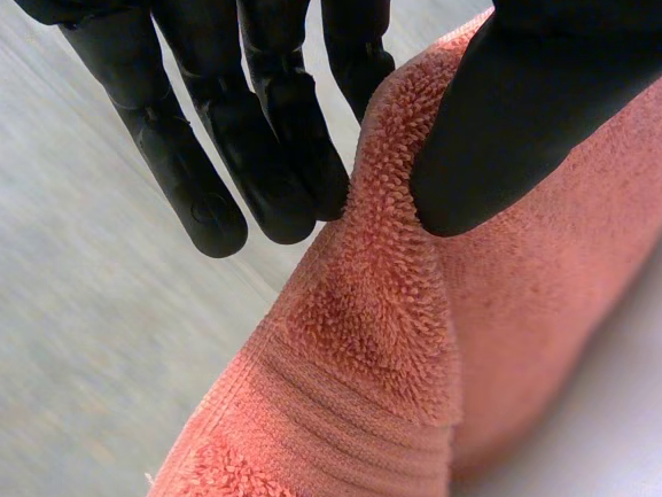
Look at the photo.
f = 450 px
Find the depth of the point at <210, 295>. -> 692 mm.
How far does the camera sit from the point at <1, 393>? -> 565 mm.
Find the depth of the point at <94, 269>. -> 626 mm.
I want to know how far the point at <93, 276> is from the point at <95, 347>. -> 97 mm.
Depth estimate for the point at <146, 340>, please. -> 645 mm.
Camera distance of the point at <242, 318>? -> 710 mm.
